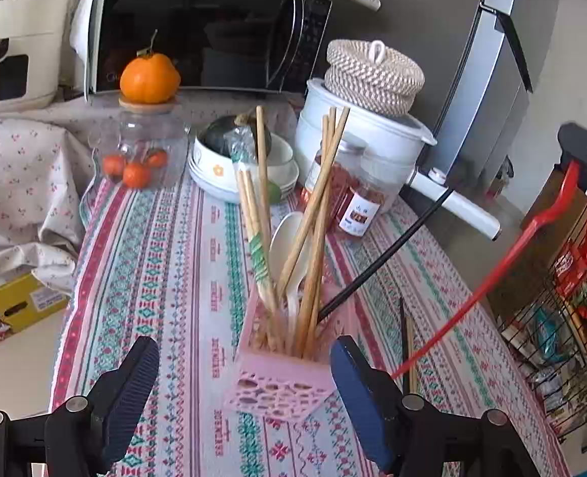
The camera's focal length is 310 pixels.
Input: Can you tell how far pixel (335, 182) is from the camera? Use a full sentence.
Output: In this image, the depth of pixel (335, 182) is roughly 41.0 centimeters.
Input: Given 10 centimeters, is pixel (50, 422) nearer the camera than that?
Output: Yes.
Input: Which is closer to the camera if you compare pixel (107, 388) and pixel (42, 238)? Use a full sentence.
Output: Looking at pixel (107, 388) and pixel (42, 238), the camera sits closer to pixel (107, 388).
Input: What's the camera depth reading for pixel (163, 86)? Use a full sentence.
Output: The camera sees pixel (163, 86) at a depth of 34.4 centimeters.
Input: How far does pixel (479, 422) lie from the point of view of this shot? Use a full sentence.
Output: Pixel (479, 422) appears at a camera distance of 6.9 centimeters.
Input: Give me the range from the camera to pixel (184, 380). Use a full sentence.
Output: The depth of pixel (184, 380) is 23.2 centimeters.
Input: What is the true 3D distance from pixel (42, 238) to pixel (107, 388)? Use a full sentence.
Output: Pixel (42, 238) and pixel (107, 388) sit about 53.5 centimeters from each other.
